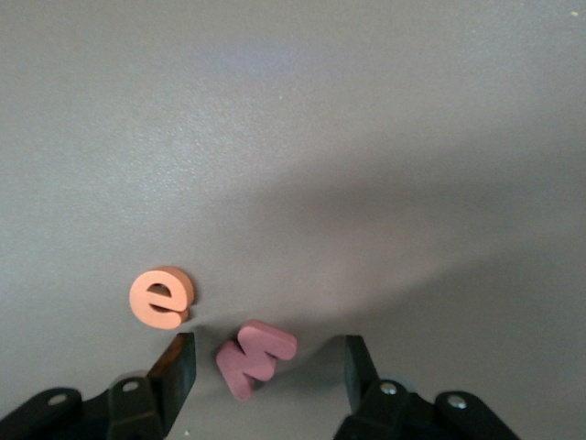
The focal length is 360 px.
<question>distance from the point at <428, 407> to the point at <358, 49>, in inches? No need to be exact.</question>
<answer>approx. 5 in</answer>
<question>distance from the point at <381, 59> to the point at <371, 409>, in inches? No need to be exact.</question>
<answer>approx. 5 in</answer>
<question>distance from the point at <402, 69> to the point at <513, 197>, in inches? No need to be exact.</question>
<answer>approx. 3 in</answer>
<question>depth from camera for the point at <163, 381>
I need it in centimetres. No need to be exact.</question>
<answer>approx. 12 cm</answer>
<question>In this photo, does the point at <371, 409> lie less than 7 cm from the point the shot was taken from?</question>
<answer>no</answer>
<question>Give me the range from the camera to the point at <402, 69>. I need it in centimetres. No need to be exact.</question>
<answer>approx. 14 cm</answer>
